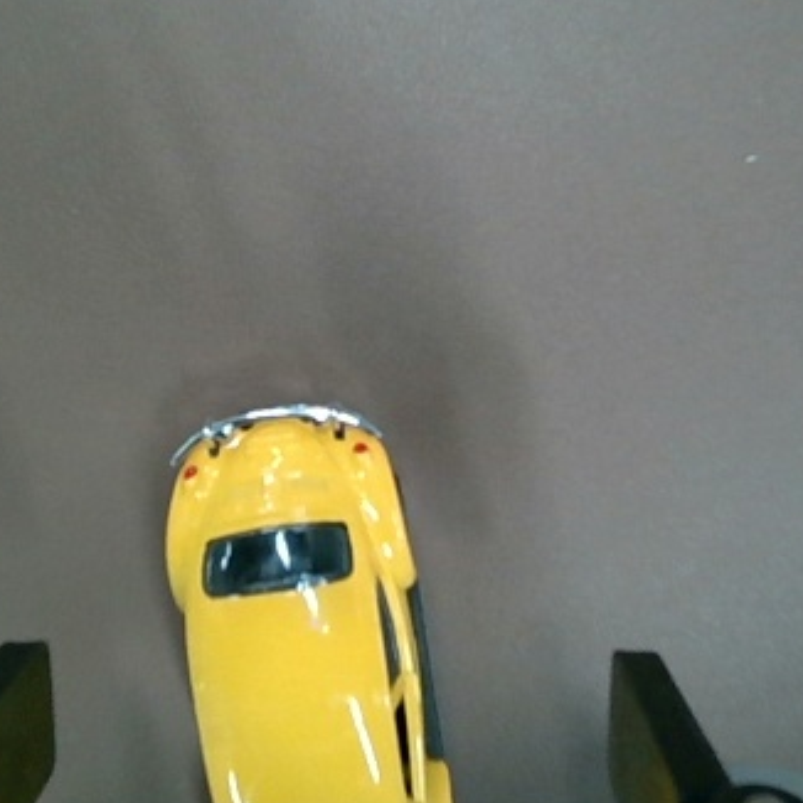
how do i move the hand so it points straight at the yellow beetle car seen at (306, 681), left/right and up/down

Left: 0.6 cm and down: 0.3 cm

